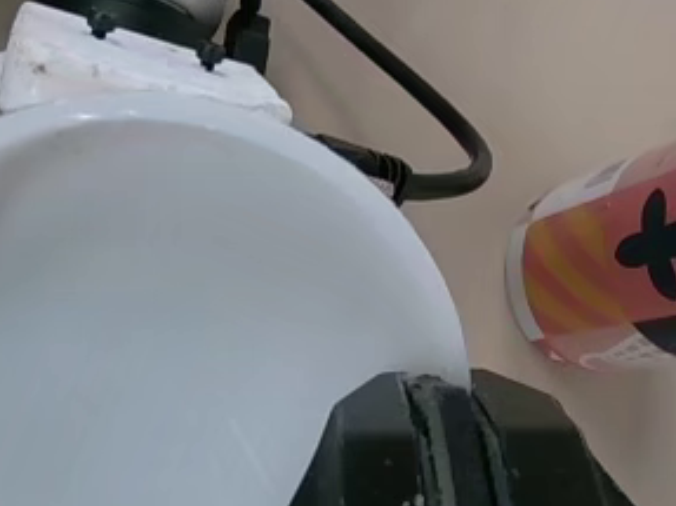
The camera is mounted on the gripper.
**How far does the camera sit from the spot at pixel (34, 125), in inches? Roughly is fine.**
Approximately 4 inches

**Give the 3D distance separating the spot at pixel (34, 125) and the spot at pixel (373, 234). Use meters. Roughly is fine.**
Approximately 0.04 meters

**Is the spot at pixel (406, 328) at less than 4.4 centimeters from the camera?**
Nope

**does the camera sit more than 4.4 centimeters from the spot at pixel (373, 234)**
Yep

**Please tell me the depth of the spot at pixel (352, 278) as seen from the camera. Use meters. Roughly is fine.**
Approximately 0.10 meters

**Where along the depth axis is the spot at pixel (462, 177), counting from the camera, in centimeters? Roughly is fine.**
Approximately 25 centimeters

